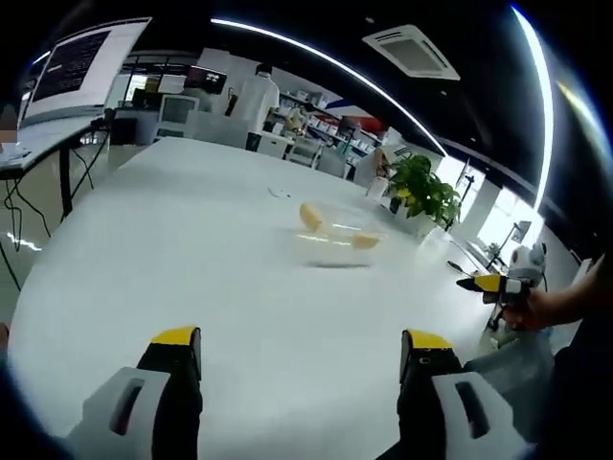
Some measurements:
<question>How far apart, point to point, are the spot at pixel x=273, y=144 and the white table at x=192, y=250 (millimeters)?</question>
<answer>Roughly 3033 mm.</answer>
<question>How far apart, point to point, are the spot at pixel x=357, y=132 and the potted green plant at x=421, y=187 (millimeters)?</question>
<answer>Roughly 4348 mm.</answer>
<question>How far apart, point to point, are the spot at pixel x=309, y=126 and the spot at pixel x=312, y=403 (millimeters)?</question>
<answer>Roughly 5884 mm.</answer>
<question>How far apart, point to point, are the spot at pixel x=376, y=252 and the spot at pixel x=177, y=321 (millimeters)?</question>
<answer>Roughly 457 mm.</answer>
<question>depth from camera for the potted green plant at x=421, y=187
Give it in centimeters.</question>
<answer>Roughly 73.4 cm.</answer>
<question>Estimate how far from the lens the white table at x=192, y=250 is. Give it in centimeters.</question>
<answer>Roughly 25.3 cm.</answer>
